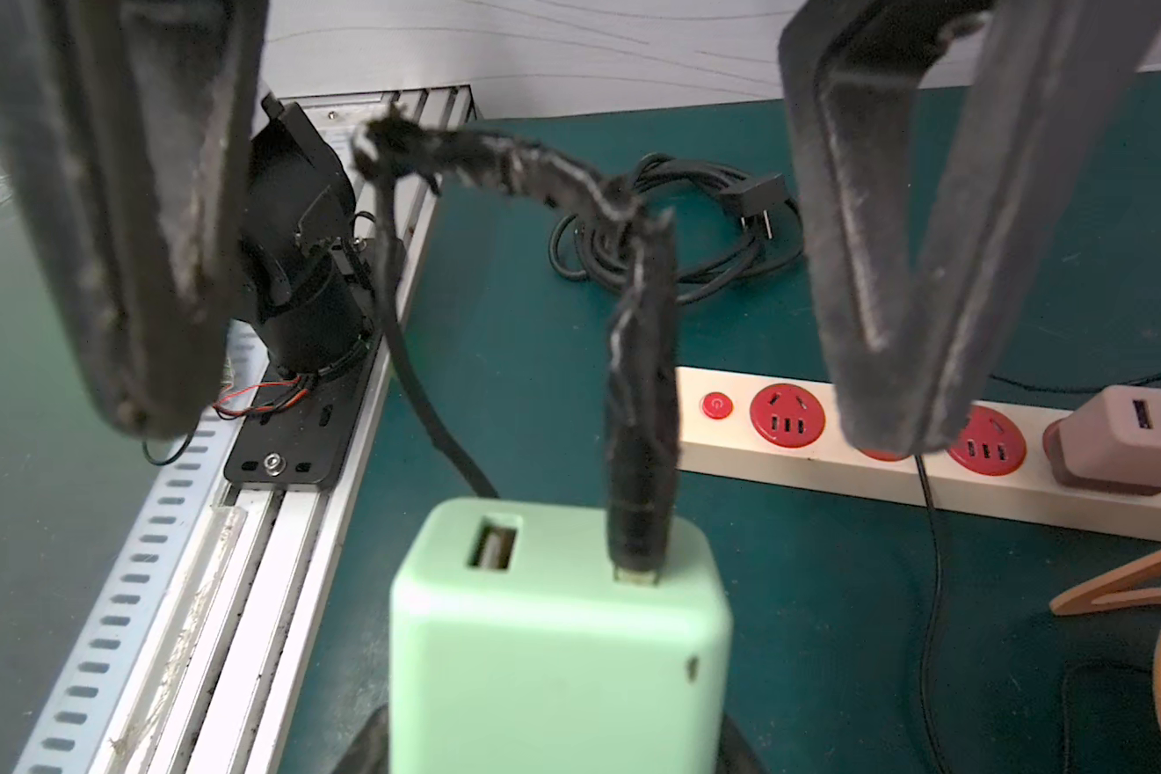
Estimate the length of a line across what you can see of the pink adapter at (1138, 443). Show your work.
Physical span ≈ 4.8 cm
Edges: (1135, 494), (1143, 388)
Apparent span = √((1143 − 1135)² + (494 − 388)²) = 106 px
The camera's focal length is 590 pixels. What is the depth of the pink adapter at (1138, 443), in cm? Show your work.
Depth = focal length × physical span ÷ apparent span = 590 × 4.8 ÷ 106 = 26.7 cm
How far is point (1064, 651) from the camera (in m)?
0.272
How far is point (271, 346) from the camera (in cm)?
35.5
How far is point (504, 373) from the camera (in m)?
0.393
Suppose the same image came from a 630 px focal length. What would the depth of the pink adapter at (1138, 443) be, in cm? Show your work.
Depth = focal length × physical span ÷ apparent span = 630 × 4.8 ÷ 106 = 28.5 cm
